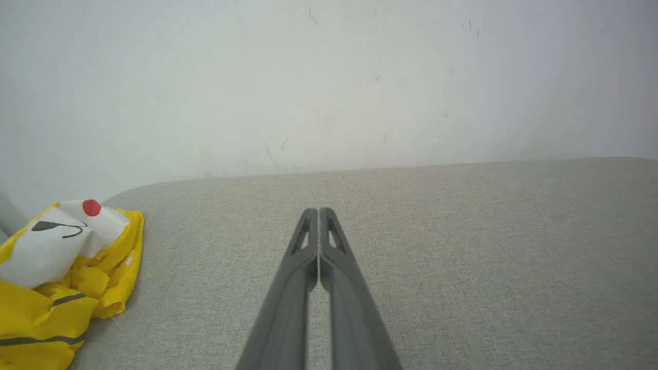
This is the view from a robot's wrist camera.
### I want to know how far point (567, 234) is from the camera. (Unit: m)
0.276 meters

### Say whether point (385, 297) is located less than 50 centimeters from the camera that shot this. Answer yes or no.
yes

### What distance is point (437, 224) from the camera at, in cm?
30.0 centimeters

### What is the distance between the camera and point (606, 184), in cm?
36.7 centimeters

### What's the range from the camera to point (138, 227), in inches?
12.8 inches

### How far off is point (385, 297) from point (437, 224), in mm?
120 millimeters

